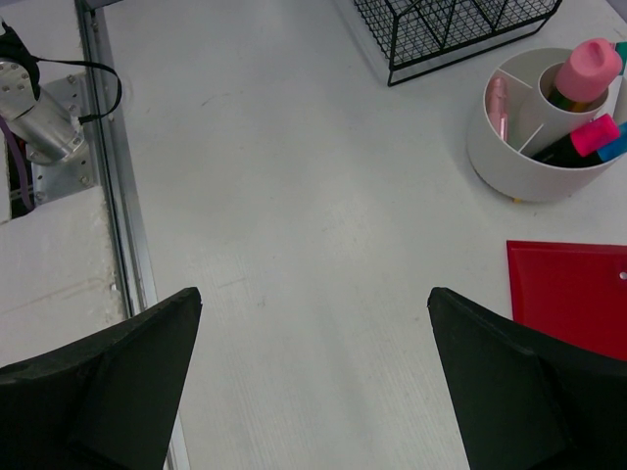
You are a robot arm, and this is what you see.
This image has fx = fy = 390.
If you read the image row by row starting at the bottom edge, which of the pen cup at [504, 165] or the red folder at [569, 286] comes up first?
the red folder
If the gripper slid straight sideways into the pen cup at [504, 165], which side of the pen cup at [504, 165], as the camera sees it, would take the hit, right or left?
left
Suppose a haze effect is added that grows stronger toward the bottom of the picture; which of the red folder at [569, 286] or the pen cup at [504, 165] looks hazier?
the red folder
